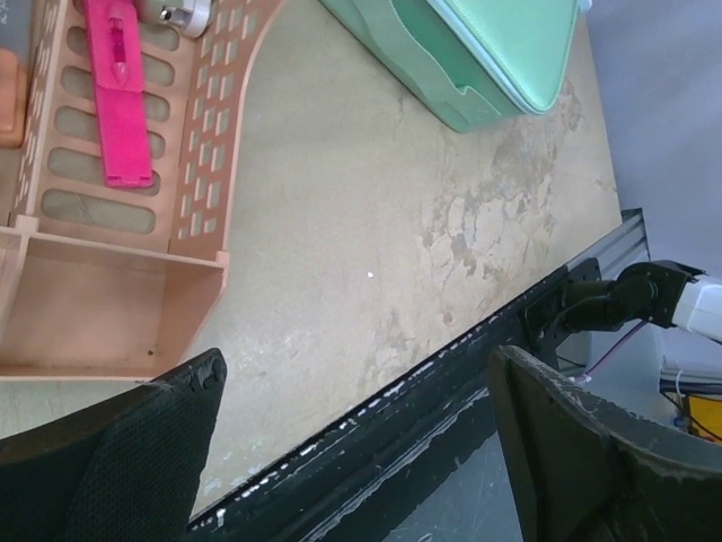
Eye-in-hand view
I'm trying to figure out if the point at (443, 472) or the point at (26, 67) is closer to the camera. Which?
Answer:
Comparing the point at (443, 472) with the point at (26, 67), the nearer to the camera is the point at (26, 67).
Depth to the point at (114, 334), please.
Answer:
The point at (114, 334) has a depth from the camera of 29.1 cm.
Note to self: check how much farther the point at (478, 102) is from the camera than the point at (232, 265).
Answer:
With the point at (232, 265) set to zero depth, the point at (478, 102) sits at 8.8 cm.
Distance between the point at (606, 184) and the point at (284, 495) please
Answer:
The 3D distance between the point at (606, 184) and the point at (284, 495) comes to 63.4 cm.
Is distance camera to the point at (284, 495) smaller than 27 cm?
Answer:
No.
